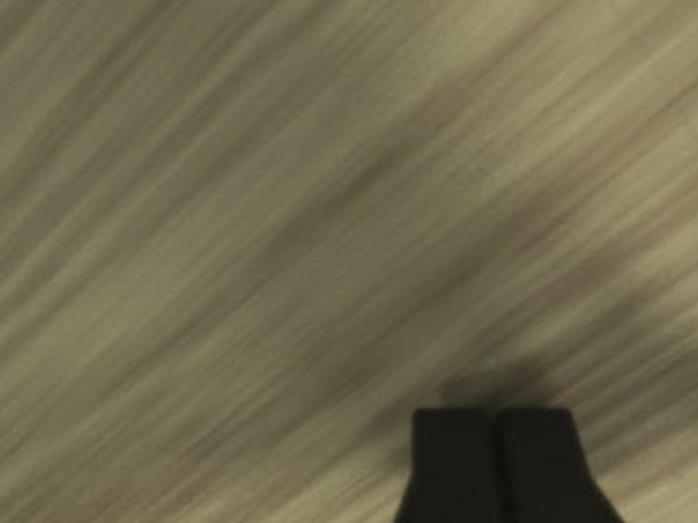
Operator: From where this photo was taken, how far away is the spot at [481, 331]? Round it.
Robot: 4 inches.
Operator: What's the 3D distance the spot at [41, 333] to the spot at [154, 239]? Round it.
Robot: 1 inch.
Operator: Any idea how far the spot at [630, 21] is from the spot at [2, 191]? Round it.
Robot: 3 inches.
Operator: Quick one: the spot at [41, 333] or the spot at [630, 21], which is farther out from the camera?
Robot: The spot at [41, 333].
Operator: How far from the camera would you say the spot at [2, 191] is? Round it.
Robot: 4 inches.
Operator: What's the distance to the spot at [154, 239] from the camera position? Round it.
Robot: 4 inches.
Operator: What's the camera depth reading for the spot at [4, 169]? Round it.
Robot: 4 inches.
